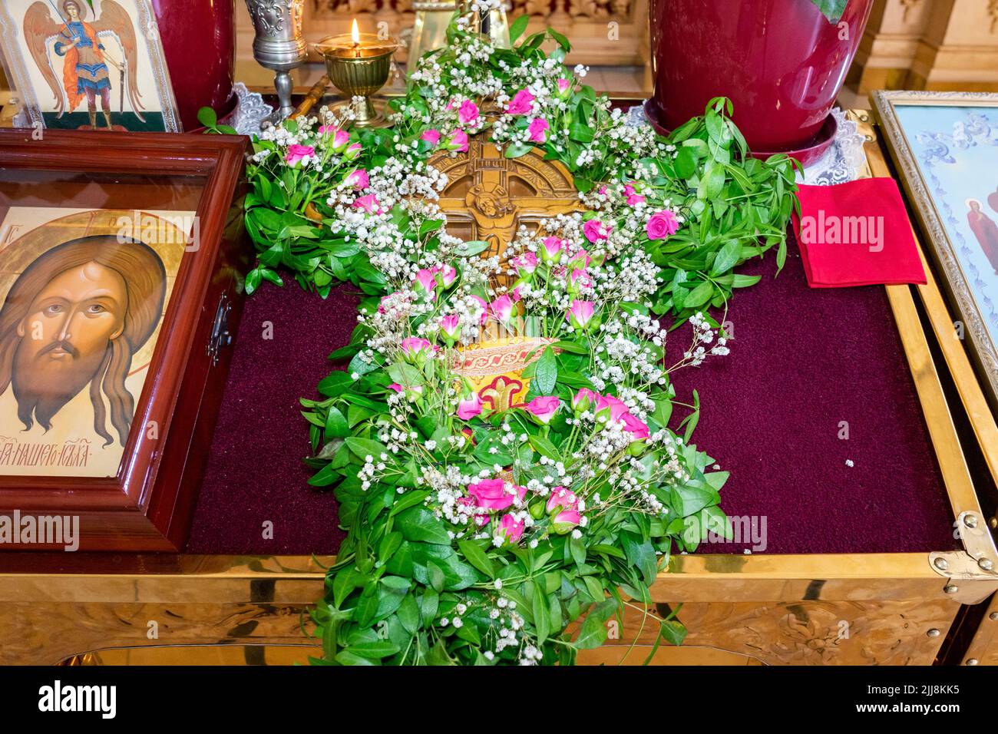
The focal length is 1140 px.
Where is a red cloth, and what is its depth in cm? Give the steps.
Position in the image: (857, 235)
Edges: (794, 215), (921, 262)
Apparent size = sqrt((921 - 794)**2 + (262 - 215)**2) = 135 px
Physical size ~ 12.8 cm
Distance from the camera = focal length * physical size / apparent size = 1140 * 12.8 / 135 = 108.1 cm
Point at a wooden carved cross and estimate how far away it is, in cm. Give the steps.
Position in the image: (501, 193)
Edges: (441, 192), (577, 193)
Apparent size = sqrt((577 - 441)**2 + (193 - 192)**2) = 136 px
Physical size ~ 12.8 cm
Distance from the camera = focal length * physical size / apparent size = 1140 * 12.8 / 136 = 107.3 cm
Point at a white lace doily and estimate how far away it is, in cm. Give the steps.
Position in the image: (828, 163)
Edges: (629, 119), (864, 161)
Apparent size = sqrt((864 - 629)**2 + (161 - 119)**2) = 239 px
Physical size ~ 24.3 cm
Distance from the camera = focal length * physical size / apparent size = 1140 * 24.3 / 239 = 115.9 cm
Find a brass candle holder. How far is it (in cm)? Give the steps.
Position in the image: (358, 71)
Edges: (355, 21), (373, 127)
Apparent size = sqrt((373 - 355)**2 + (127 - 21)**2) = 108 px
Physical size ~ 10.8 cm
Distance from the camera = focal length * physical size / apparent size = 1140 * 10.8 / 108 = 114.0 cm
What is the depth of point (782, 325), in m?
1.03
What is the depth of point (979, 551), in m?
0.87
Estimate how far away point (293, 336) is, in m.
1.00
